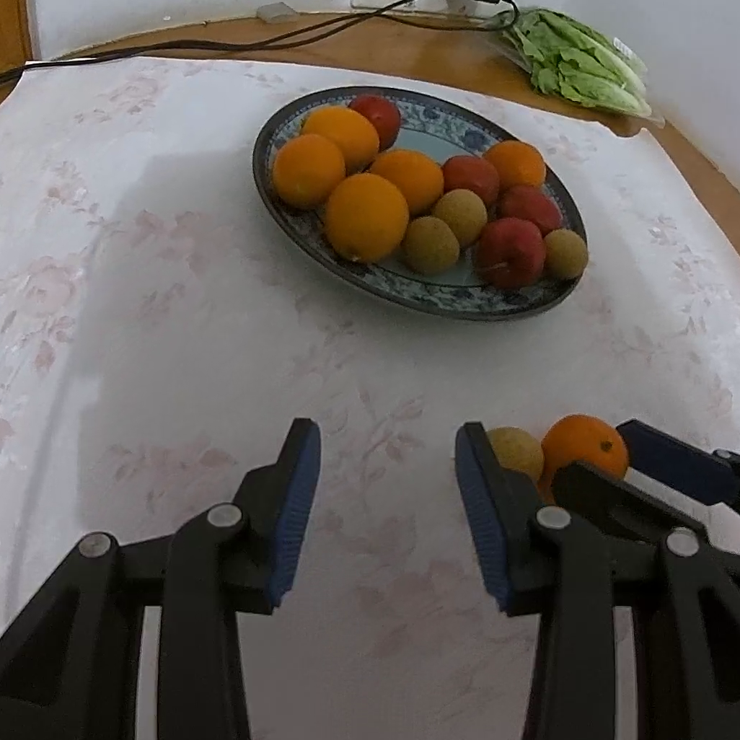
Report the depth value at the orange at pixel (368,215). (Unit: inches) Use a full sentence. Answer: Looking through the camera, the orange at pixel (368,215) is about 6.4 in away.
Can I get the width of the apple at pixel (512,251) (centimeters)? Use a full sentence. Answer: The true width of the apple at pixel (512,251) is 3.0 cm.
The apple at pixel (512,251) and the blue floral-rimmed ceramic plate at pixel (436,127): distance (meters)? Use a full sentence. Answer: The vector from the apple at pixel (512,251) to the blue floral-rimmed ceramic plate at pixel (436,127) has a length of 0.127 m.
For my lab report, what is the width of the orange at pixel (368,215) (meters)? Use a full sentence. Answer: Side to side, the width of the orange at pixel (368,215) is about 0.032 m.
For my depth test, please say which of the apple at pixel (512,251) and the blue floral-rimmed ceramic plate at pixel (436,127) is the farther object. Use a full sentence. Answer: Of the apple at pixel (512,251) and the blue floral-rimmed ceramic plate at pixel (436,127), the camera is farther from the blue floral-rimmed ceramic plate.
